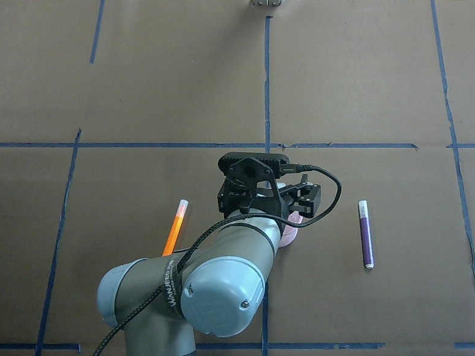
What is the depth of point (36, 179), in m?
0.862
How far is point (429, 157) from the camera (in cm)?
89.3
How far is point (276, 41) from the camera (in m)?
0.989
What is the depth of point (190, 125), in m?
0.912
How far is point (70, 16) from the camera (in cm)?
101.9
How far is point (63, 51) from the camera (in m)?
0.977
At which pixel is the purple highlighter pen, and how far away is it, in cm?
(363, 205), 85.2 cm
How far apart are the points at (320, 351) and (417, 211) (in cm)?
33.4
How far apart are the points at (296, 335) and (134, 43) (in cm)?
74.1
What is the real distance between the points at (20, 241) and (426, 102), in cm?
88.5
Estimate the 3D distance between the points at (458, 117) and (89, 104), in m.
0.809
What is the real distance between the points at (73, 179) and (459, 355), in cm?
80.9
